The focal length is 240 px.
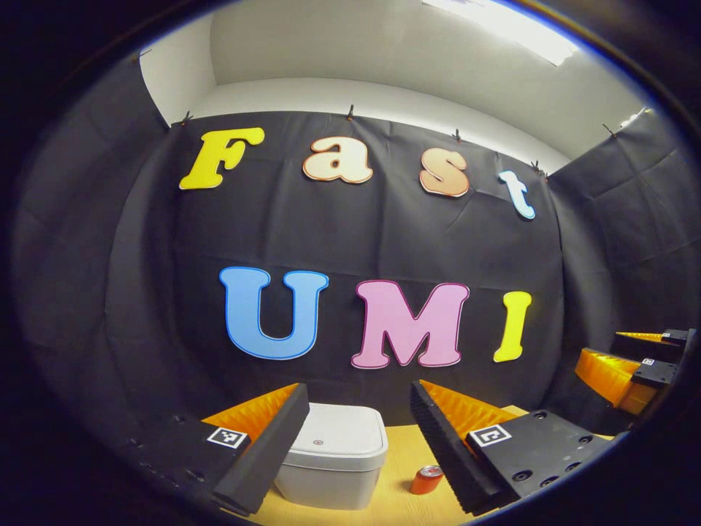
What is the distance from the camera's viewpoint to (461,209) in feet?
2.334

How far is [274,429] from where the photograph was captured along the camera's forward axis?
7.3 cm

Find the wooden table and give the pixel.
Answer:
[396, 497]

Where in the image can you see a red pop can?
[427,481]

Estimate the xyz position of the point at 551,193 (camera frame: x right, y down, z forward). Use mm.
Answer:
(960, -398, 761)

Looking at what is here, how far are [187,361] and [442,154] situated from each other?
1290 millimetres

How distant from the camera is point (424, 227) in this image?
2.280 feet

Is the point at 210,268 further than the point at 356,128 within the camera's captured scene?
No

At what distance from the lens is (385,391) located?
64.2 cm

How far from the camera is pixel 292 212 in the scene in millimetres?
675

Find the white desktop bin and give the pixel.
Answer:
(334, 456)

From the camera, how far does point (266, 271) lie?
655 mm

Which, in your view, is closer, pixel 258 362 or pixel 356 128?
pixel 258 362

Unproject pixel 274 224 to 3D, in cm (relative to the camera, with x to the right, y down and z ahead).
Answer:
(-22.7, -13.1, 66.6)

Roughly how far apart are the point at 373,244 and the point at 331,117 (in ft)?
1.945

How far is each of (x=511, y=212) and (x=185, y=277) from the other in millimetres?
1202

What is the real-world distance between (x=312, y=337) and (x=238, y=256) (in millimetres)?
357

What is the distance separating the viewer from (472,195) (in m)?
0.723

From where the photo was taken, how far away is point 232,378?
2.070ft
